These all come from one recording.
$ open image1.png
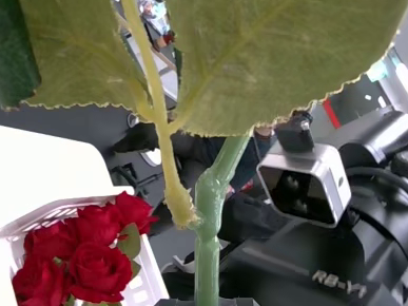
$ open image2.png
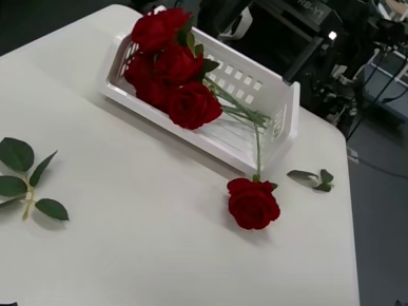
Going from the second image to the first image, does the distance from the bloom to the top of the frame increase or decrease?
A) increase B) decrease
A)
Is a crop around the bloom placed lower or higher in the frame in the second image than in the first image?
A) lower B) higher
B)
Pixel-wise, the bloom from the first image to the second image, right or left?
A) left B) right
B)
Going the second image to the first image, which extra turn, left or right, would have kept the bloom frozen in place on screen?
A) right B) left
B)
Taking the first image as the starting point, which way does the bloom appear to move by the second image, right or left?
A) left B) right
B)
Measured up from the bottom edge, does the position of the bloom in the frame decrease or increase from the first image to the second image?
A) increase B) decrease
A)
